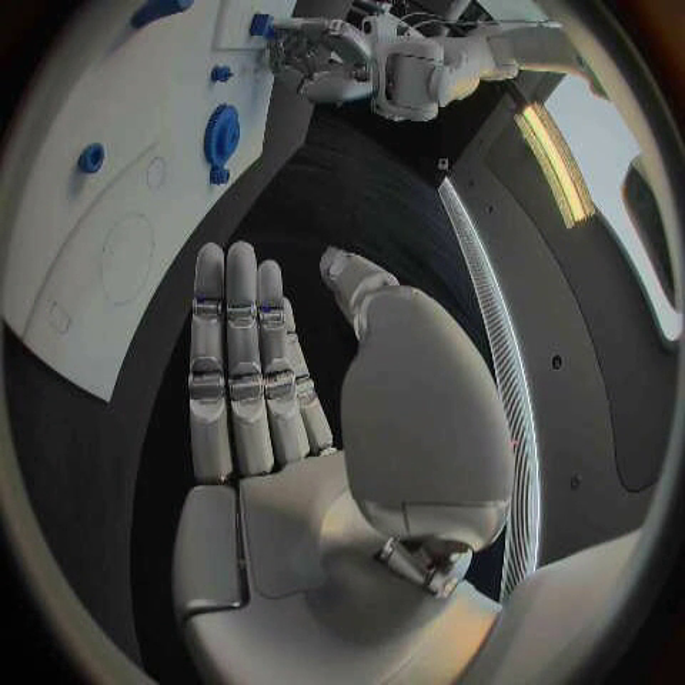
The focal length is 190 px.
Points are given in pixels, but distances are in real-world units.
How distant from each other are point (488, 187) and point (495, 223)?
0.445 m

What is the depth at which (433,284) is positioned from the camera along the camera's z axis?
3.943ft

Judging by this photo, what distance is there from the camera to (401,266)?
1.115 m

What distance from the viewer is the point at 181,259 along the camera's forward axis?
194mm

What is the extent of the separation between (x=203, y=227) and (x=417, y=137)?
301.3cm

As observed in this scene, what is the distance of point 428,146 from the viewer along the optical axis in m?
2.007

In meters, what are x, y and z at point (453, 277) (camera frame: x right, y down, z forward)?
(0.953, -0.425, 1.383)

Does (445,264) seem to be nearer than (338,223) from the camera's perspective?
No

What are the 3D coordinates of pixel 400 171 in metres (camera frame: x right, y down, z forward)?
(0.726, -1.553, 1.811)

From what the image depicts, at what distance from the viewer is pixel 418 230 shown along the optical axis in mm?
1402

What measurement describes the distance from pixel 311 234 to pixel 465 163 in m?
2.570

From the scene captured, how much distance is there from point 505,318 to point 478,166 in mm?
1686

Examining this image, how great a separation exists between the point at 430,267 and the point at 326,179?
34.83 inches

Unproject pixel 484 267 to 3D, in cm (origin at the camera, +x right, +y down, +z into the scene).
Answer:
(136.9, -55.5, 143.3)

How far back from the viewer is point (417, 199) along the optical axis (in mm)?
1685

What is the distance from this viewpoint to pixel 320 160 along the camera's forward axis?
1.216 meters

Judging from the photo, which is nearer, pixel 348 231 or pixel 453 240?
pixel 348 231

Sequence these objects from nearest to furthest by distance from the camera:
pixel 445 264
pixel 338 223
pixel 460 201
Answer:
pixel 338 223, pixel 445 264, pixel 460 201

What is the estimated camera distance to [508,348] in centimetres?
110.4

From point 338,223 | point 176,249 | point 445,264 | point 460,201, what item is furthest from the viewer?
point 460,201

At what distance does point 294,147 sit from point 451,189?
258.0cm

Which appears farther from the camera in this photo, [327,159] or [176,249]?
[327,159]

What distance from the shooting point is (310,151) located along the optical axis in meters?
1.218
